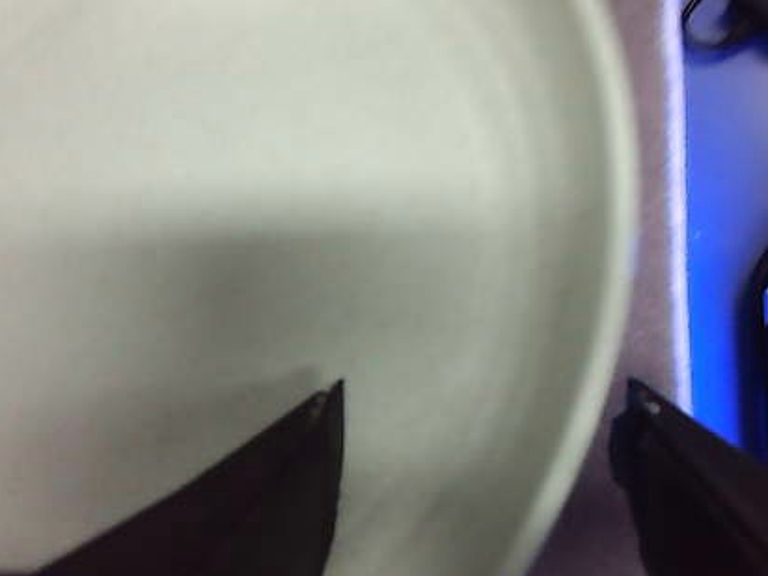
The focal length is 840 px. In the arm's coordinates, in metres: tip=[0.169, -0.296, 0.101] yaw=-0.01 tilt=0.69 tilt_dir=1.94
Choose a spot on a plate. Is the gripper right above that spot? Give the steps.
Plate: at (248, 137)
Where the gripper would land: (556, 451)
Gap right in the picture ≈ -0.074 m
Gap up in the picture ≈ 0.075 m
Picture right, in the arm's axes = (cos(yaw), sin(yaw)) = (cos(-0.01), sin(-0.01)) = (1.000, -0.010)
Picture up, in the arm's axes = (-sin(yaw), cos(yaw)) = (0.010, 1.000)
Move = gap right × picture right + gap up × picture up = -0.074 × (1.000, -0.010) + 0.075 × (0.010, 1.000) = (-0.073, 0.076) m
Target = tip + move = (0.169, -0.296) + (-0.073, 0.076) = (0.096, -0.220) m
Length of the move = √((-0.073)² + 0.076²) = 0.105 m
Lined up (within 0.02 m)? 0.105 ≥ 0.02, so no
